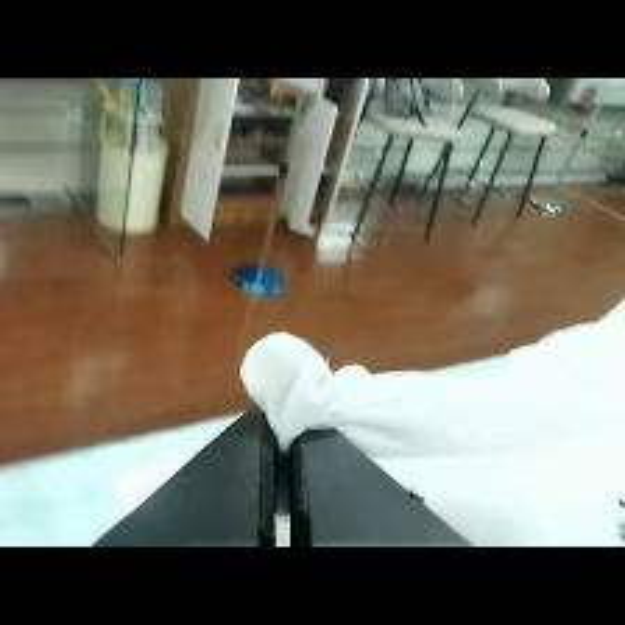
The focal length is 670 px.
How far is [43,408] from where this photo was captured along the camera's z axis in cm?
182.8

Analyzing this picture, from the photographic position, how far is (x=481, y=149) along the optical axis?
3.854 m

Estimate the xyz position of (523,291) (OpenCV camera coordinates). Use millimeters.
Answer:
(1082, -147, 3124)

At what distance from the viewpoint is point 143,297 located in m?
2.387

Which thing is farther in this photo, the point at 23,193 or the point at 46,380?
the point at 23,193

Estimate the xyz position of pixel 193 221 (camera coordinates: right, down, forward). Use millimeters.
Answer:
(-407, -425, 2804)

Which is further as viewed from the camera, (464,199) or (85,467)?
(464,199)

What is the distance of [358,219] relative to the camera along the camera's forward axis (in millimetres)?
3301

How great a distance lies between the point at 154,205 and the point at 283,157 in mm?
619

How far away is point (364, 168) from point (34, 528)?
2864 millimetres

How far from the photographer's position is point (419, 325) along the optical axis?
2659 millimetres

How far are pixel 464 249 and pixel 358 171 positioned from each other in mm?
664

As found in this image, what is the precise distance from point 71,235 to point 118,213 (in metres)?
0.207

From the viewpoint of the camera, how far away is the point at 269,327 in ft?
7.897

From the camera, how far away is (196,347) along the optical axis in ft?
7.260

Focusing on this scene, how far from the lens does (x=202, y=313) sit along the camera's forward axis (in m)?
2.382

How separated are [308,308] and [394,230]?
1.020 metres

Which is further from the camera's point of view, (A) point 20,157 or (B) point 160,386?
(A) point 20,157

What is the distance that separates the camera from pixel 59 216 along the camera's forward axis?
2.759 metres

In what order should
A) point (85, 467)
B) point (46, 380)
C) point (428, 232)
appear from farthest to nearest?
point (428, 232) > point (46, 380) > point (85, 467)

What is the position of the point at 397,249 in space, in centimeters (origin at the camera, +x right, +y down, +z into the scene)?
(50.7, -35.0, 319.3)

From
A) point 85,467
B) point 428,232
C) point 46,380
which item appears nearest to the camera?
point 85,467

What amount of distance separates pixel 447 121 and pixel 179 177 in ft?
4.744
